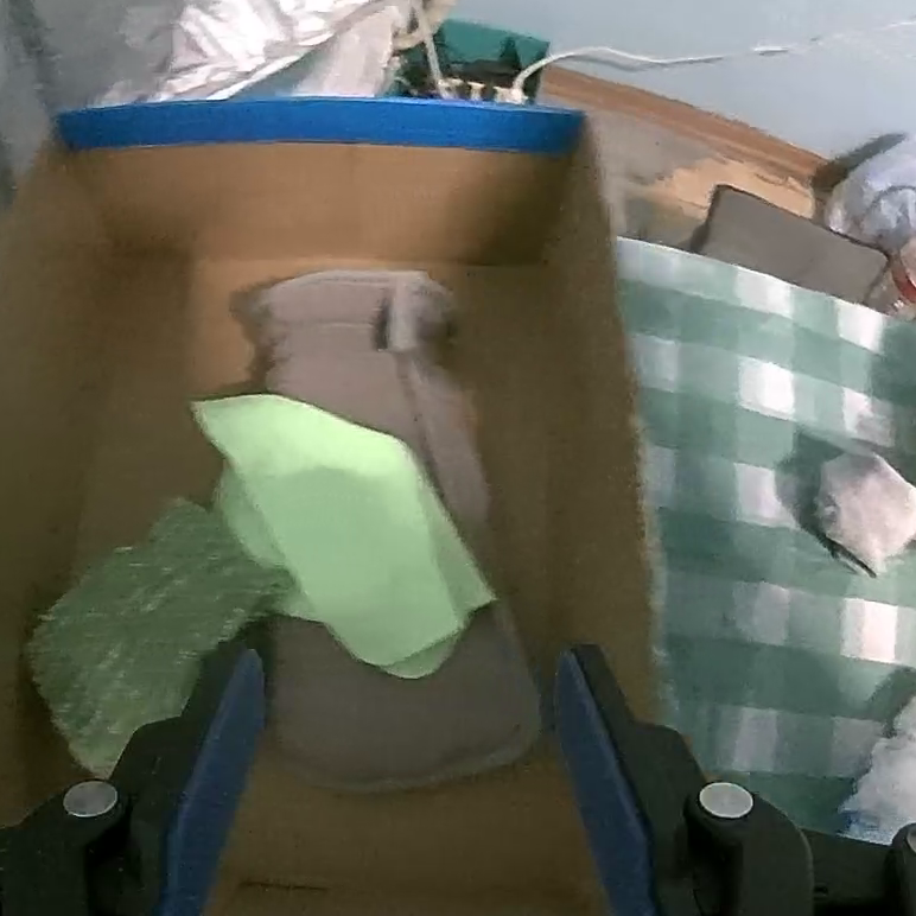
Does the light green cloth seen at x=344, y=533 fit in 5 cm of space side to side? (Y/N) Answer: N
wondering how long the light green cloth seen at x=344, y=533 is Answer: 12.5 cm
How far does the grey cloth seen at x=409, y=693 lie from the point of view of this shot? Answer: 26.7 cm
